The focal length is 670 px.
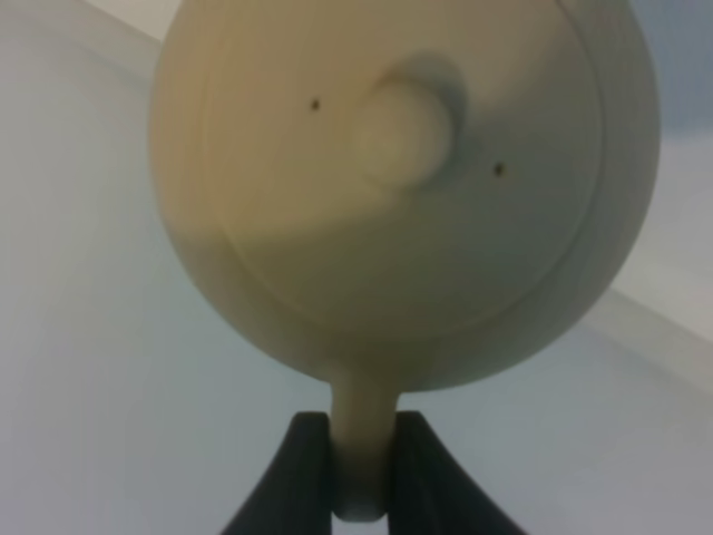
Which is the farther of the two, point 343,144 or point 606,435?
point 606,435

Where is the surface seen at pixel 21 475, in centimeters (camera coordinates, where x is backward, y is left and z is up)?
(-32.0, 16.0, -9.5)

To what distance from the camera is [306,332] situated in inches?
4.47

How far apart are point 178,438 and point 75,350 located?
0.062 metres

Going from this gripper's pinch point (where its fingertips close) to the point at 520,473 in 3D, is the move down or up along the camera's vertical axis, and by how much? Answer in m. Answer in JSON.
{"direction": "down", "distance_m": 0.067}

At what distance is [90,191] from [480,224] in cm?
23.9

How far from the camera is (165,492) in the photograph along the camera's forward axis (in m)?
0.322

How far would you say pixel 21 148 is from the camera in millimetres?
299

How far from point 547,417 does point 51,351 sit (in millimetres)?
234

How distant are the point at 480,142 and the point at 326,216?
27 millimetres

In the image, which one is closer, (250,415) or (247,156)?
(247,156)

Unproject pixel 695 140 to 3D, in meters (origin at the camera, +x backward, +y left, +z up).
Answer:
(-0.244, -0.119, 0.047)

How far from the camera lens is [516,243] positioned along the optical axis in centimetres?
11.1

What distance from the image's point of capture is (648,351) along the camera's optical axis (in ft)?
1.057

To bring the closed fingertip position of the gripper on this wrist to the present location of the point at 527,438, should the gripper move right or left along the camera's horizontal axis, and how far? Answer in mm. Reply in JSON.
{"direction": "right", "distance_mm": 76}

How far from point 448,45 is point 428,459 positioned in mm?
63

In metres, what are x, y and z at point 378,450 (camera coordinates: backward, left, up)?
(-0.110, -0.003, -0.029)

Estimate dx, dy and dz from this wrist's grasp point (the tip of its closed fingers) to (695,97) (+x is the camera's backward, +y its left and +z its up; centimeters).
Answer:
(-10.3, -10.8, 8.8)

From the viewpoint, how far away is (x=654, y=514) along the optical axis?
0.337m

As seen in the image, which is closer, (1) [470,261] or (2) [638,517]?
(1) [470,261]

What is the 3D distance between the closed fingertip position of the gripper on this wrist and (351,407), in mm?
16

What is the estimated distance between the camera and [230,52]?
106 mm

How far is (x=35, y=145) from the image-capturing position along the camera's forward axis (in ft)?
0.981

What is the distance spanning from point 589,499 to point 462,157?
27.9 cm

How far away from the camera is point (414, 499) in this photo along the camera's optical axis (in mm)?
99
